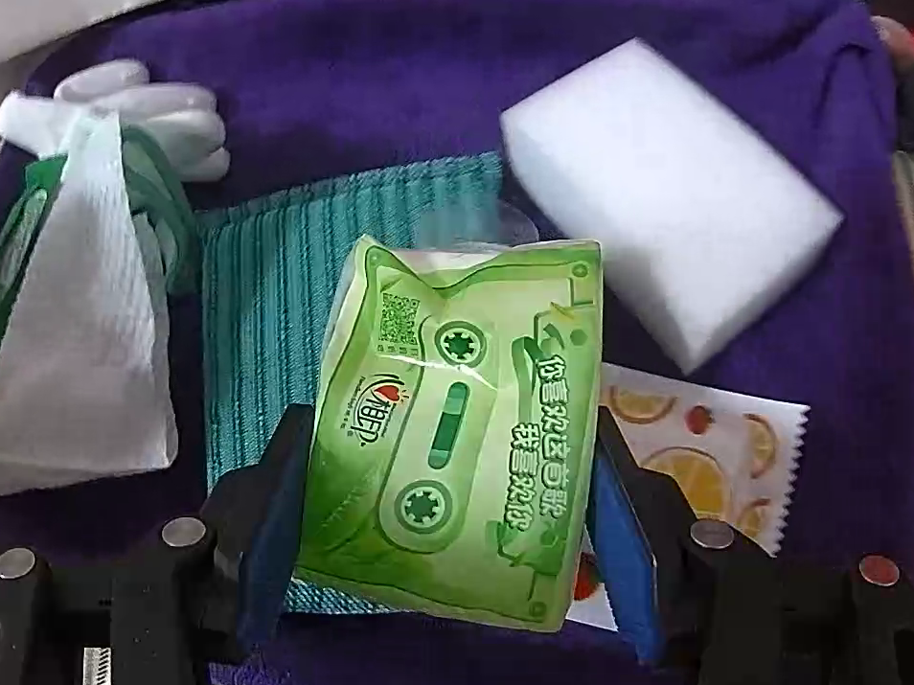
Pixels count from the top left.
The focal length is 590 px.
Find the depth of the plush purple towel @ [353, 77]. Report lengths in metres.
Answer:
0.205 metres
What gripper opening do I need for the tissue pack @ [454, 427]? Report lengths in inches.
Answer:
2.0 inches
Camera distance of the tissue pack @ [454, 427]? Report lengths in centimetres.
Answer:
10.0 centimetres
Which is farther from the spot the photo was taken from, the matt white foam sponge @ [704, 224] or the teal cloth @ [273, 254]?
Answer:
The teal cloth
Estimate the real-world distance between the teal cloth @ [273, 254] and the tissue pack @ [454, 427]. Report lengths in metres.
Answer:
0.083 metres
